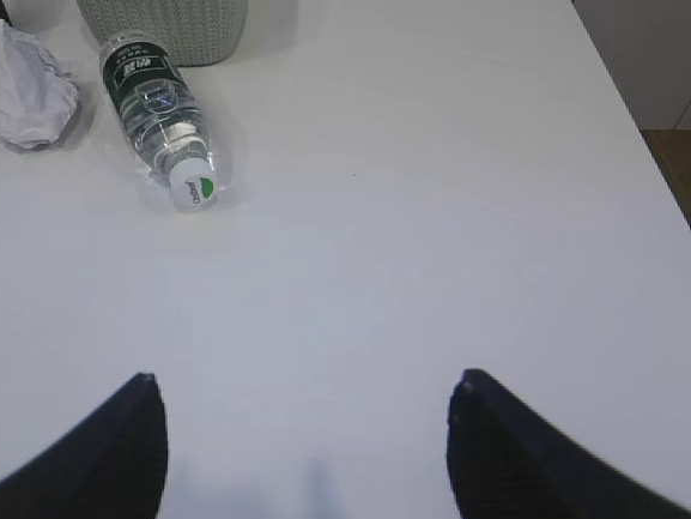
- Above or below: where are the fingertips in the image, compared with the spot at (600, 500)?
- above
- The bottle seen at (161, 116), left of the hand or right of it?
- left
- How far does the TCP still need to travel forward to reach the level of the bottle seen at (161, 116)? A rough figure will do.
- 13 inches
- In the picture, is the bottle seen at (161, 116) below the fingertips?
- no
